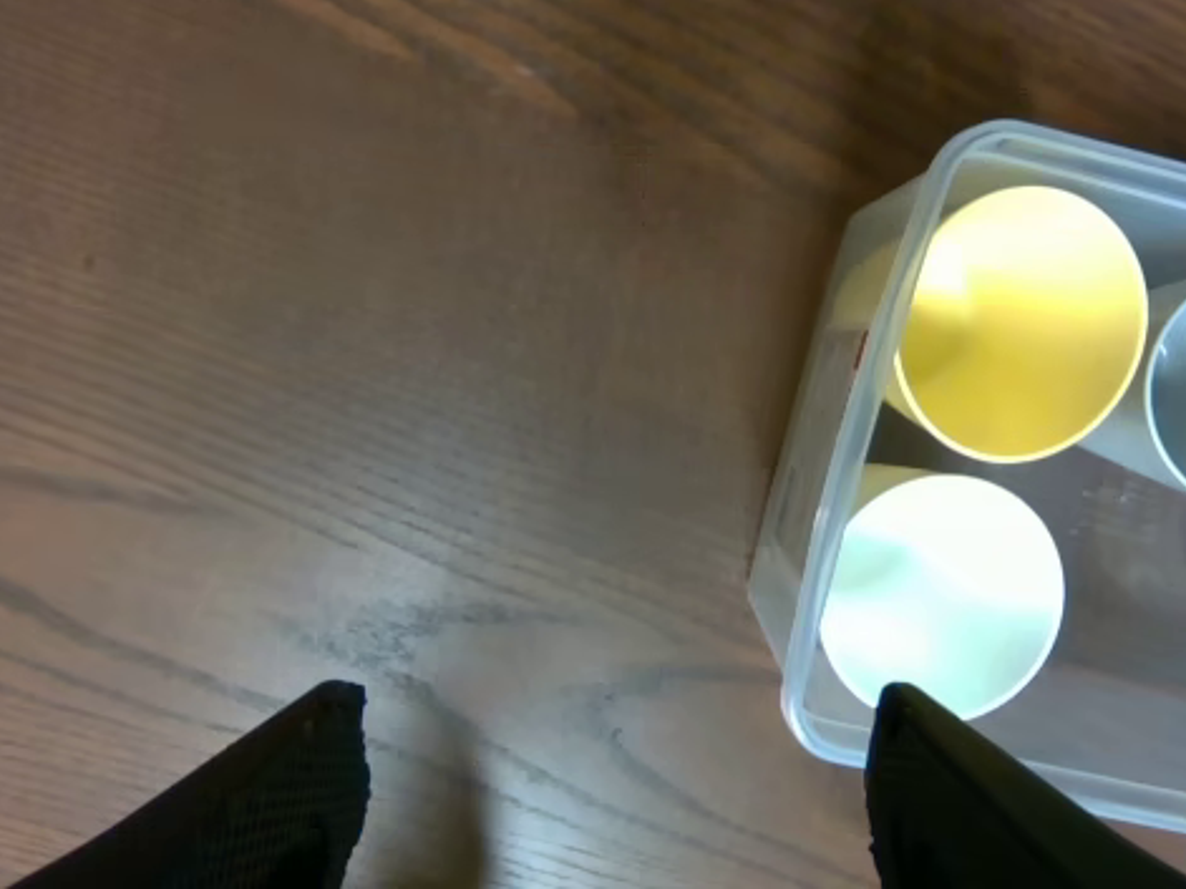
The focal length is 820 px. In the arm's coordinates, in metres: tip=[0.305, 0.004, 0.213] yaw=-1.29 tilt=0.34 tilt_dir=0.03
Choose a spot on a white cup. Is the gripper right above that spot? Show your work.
White cup: at (943, 610)
Where the gripper would land: (553, 450)
Offset right in the picture ≈ 0.115 m
Offset up in the picture ≈ -0.036 m
Picture right, in the arm's axes = (cos(yaw), sin(yaw)) = (cos(-1.29), sin(-1.29)) = (0.277, -0.961)
Picture up, in the arm's axes = (-sin(yaw), cos(yaw)) = (0.961, 0.277)
Move = offset right × picture right + offset up × picture up = 0.115 × (0.277, -0.961) + (-0.036) × (0.961, 0.277) = (-0.003, -0.120) m
Target = tip + move = (0.305, 0.004) + (-0.003, -0.120) = (0.302, -0.116) m
Length of the move = √((-0.003)² + (-0.120)²) = 0.120 m
Lined up (within 0.02 m)? 0.120 ≥ 0.02, so no
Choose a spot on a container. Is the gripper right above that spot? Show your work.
Container: at (1172, 721)
Where the gripper would land: (553, 450)
Offset right in the picture ≈ 0.269 m
Offset up in the picture ≈ -0.120 m
Picture right, in the arm's axes = (cos(yaw), sin(yaw)) = (cos(-1.29), sin(-1.29)) = (0.277, -0.961)
Picture up, in the arm's axes = (-sin(yaw), cos(yaw)) = (0.961, 0.277)
Move = offset right × picture right + offset up × picture up = 0.269 × (0.277, -0.961) + (-0.120) × (0.961, 0.277) = (-0.041, -0.292) m
Target = tip + move = (0.305, 0.004) + (-0.041, -0.292) = (0.264, -0.288) m
Length of the move = √((-0.041)² + (-0.292)²) = 0.295 m
Lined up (within 0.02 m)? 0.295 ≥ 0.02, so no
